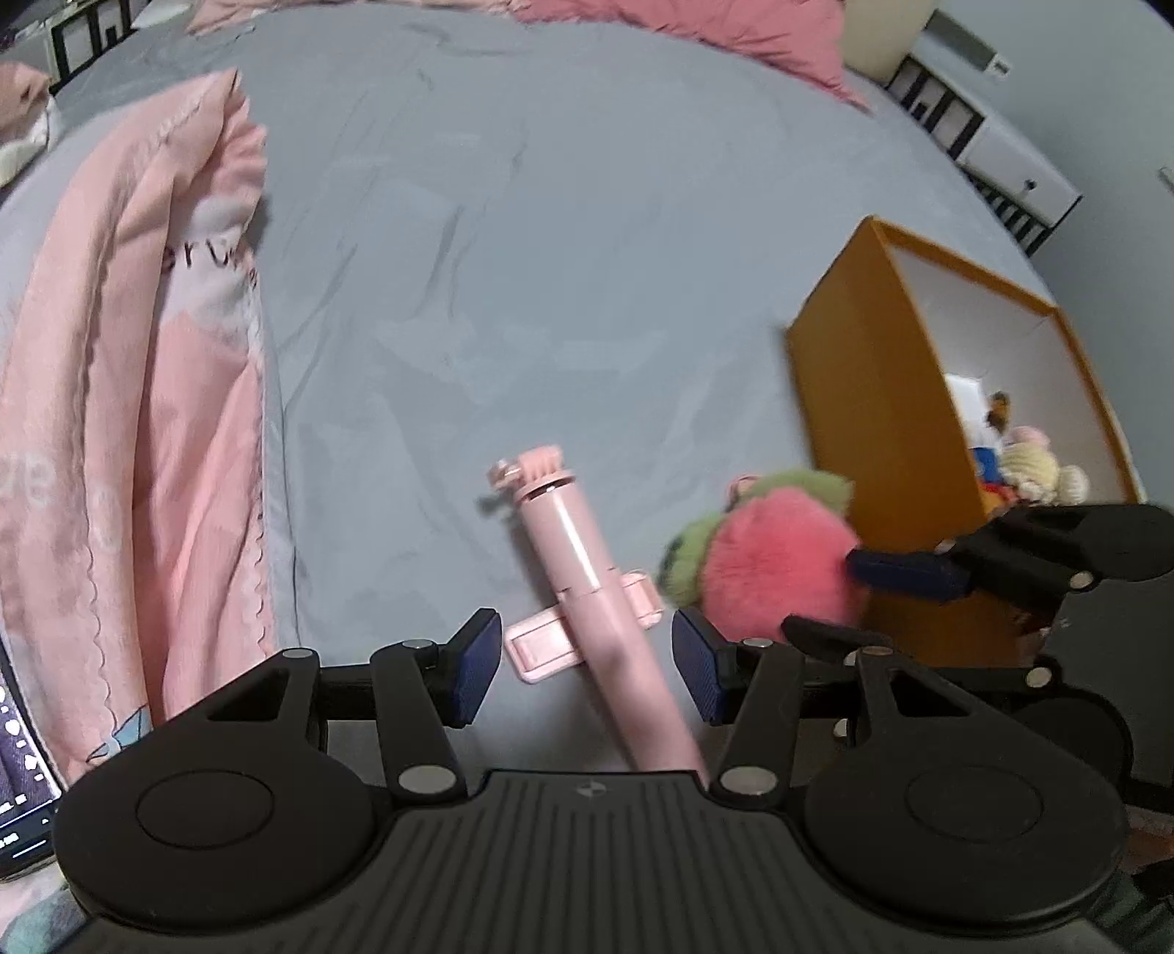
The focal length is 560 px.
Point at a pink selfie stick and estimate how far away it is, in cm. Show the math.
Position in the image: (588, 588)
Opposite edges: (573, 638), (632, 609)
Size in pixels = sqrt((632 - 573)^2 + (638 - 609)^2) = 66 px
Physical size: about 2.7 cm
Distance from the camera = focal length * physical size / size in pixels = 560 * 2.7 / 66 = 22.9 cm
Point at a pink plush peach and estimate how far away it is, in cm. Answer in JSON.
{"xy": [778, 566], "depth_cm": 22.9}
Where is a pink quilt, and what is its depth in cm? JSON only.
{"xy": [133, 382], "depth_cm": 16.4}
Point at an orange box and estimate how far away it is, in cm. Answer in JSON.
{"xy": [874, 412], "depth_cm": 26.5}
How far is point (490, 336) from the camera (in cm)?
30.2
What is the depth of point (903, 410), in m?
0.241
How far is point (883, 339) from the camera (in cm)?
25.5
